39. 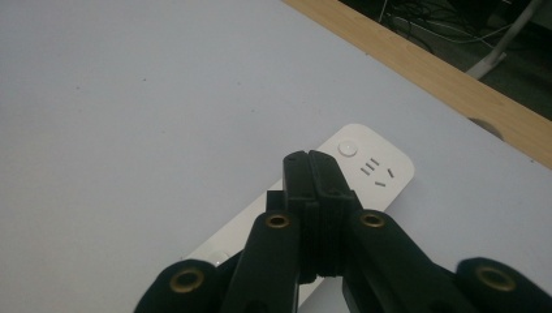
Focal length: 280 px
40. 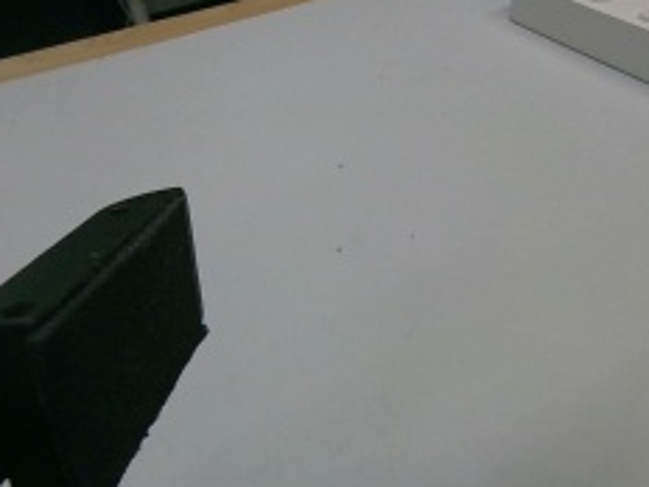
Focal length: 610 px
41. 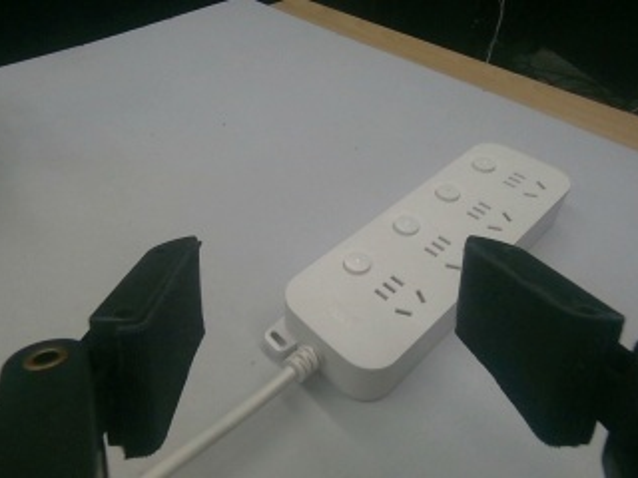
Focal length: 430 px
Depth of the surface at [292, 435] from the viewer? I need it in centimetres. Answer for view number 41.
19.9

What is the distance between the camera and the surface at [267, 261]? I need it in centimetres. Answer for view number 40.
27.3

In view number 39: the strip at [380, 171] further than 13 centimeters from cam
Yes.

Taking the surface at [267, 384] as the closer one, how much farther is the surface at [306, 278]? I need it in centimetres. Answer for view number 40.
3.9

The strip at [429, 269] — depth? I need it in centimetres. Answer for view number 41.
23.2

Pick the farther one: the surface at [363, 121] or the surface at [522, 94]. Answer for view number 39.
surface at [522, 94]

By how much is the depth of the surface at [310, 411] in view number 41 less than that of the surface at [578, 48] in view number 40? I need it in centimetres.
18.0

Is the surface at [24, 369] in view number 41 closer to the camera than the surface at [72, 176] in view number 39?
Yes.

